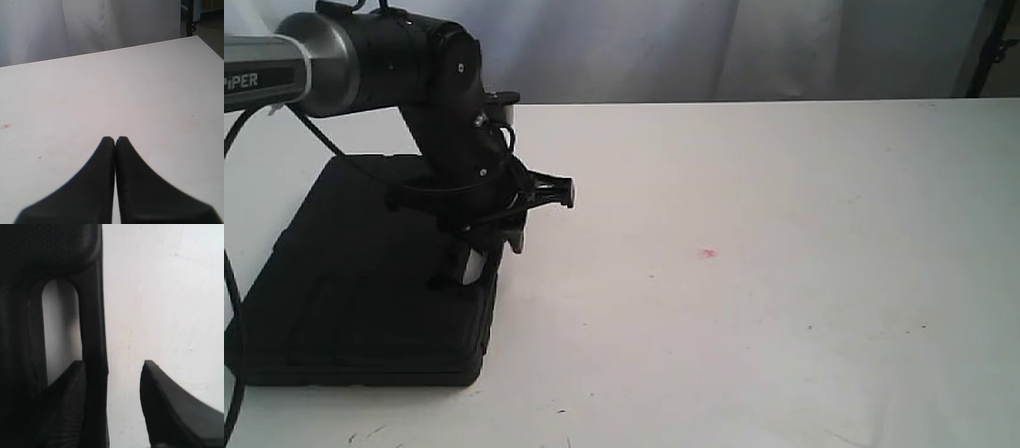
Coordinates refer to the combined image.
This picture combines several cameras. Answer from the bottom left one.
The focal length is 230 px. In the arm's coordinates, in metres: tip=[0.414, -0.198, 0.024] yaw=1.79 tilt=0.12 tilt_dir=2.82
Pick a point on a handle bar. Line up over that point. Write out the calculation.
Handle bar: pixel (92, 326)
Where the gripper would land: (109, 351)
Gap right in the picture ≈ -0.011 m
Gap up in the picture ≈ 0.030 m
Picture right, in the arm's axes = (cos(yaw), sin(yaw)) = (cos(1.79), sin(1.79)) = (-0.217, 0.976)
Picture up, in the arm's axes = (-sin(yaw), cos(yaw)) = (-0.976, -0.217)
Move = gap right · picture right + gap up · picture up = -0.011 · (-0.217, 0.976) + 0.030 · (-0.976, -0.217) = (-0.027, -0.017) m
Goal = tip + move = (0.414, -0.198) + (-0.027, -0.017) = (0.387, -0.215) m
Length of the move = √((-0.027)² + (-0.017)²) = 0.032 m
Already lined up (within 0.02 m)? 0.032 ≥ 0.02, so no
